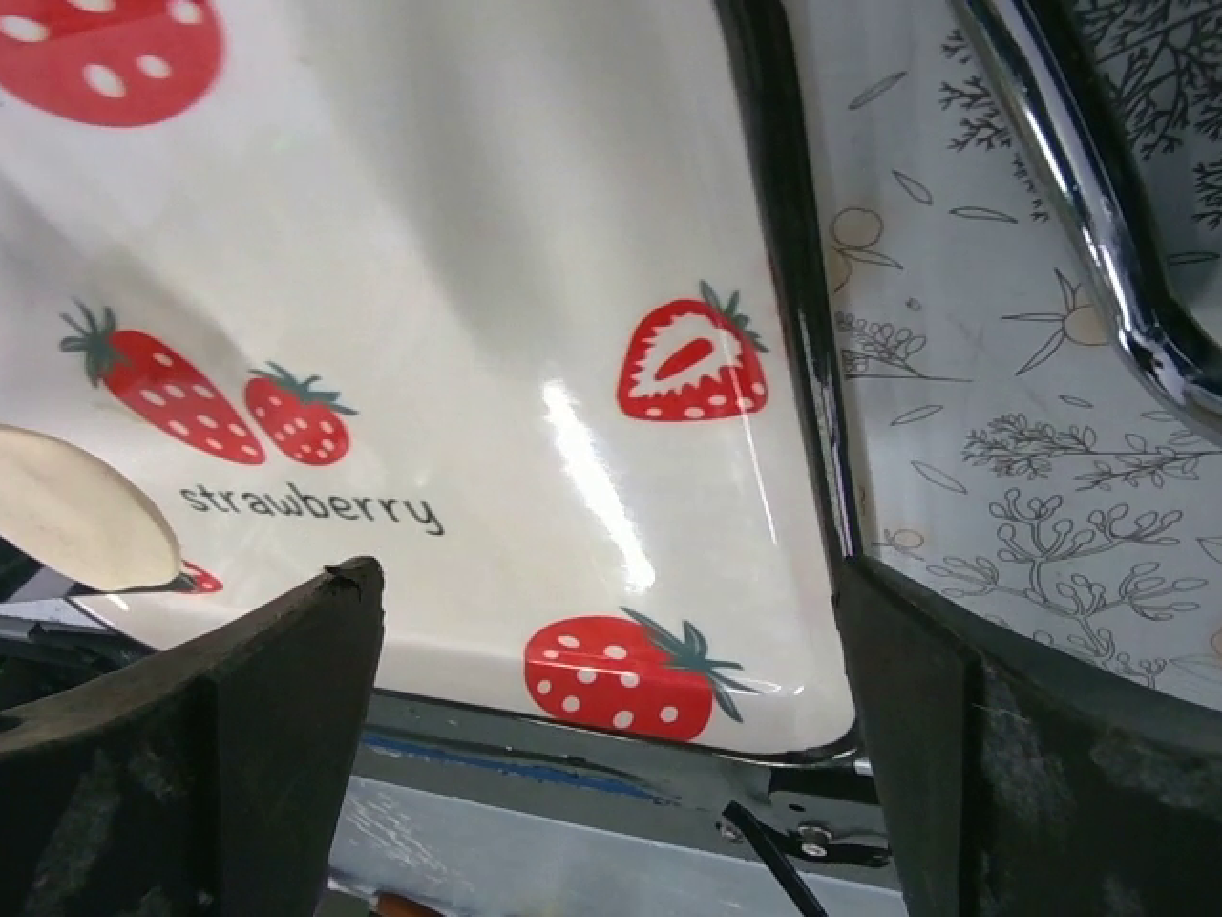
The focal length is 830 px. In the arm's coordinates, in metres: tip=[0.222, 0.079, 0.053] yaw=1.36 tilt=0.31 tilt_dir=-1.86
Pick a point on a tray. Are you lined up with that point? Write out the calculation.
Tray: at (327, 253)
Spot straight below the gripper: (675, 399)
Gap right in the picture ≈ -0.078 m
Gap up in the picture ≈ 0.022 m
Picture right, in the arm's axes = (cos(yaw), sin(yaw)) = (cos(1.36), sin(1.36)) = (0.209, 0.978)
Picture up, in the arm's axes = (-sin(yaw), cos(yaw)) = (-0.978, 0.209)
Move = gap right × picture right + gap up × picture up = -0.078 × (0.209, 0.978) + 0.022 × (-0.978, 0.209) = (-0.038, -0.072) m
New position = tip + move = (0.222, 0.079) + (-0.038, -0.072) = (0.184, 0.007) m
Distance to move = √((-0.038)² + (-0.072)²) = 0.081 m
Lined up (within 0.02 m)? 0.081 ≥ 0.02, so no
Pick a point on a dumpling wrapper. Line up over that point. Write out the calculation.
Dumpling wrapper: at (73, 511)
Spot straight below the gripper: (675, 399)
Gap right in the picture ≈ -0.177 m
Gap up in the picture ≈ -0.068 m
Picture right, in the arm's axes = (cos(yaw), sin(yaw)) = (cos(1.36), sin(1.36)) = (0.209, 0.978)
Picture up, in the arm's axes = (-sin(yaw), cos(yaw)) = (-0.978, 0.209)
Move = gap right × picture right + gap up × picture up = -0.177 × (0.209, 0.978) + (-0.068) × (-0.978, 0.209) = (0.030, -0.187) m
New position = tip + move = (0.222, 0.079) + (0.030, -0.187) = (0.252, -0.108) m
Distance to move = √(0.030² + (-0.187)²) = 0.189 m
Lined up to begin with (within 0.02 m)? 0.189 ≥ 0.02, so no
